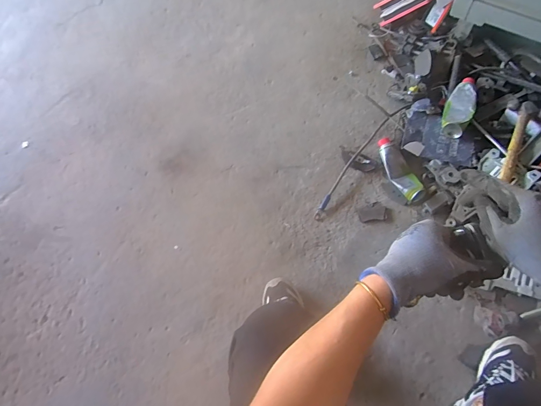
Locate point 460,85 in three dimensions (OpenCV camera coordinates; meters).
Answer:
(0.552, -0.339, 0.937)

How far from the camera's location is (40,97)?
1321mm

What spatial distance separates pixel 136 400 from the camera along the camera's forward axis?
0.887 metres

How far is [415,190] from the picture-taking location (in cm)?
91.0

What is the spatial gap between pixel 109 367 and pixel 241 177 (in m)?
0.597

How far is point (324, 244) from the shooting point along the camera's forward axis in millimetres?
953

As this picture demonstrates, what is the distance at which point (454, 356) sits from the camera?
2.640 ft

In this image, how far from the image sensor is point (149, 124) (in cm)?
119.6

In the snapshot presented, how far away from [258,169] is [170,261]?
371 millimetres

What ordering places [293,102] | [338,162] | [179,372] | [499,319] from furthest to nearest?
[293,102] → [338,162] → [179,372] → [499,319]

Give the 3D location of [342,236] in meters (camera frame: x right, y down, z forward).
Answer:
(0.205, 0.091, 0.950)

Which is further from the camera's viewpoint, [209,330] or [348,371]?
[209,330]

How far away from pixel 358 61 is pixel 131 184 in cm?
85.0

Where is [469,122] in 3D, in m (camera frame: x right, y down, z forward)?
(0.533, -0.216, 0.869)

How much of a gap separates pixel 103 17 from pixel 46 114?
48.3cm

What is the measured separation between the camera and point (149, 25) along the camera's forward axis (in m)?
1.352

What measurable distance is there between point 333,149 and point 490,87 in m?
0.474

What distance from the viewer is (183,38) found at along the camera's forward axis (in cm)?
130.5

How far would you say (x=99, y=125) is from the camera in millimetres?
1235

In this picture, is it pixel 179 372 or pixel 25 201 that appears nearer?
pixel 179 372

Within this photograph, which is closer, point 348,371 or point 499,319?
point 348,371

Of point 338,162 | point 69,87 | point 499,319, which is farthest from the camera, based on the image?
point 69,87

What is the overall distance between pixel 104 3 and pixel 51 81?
0.400 metres
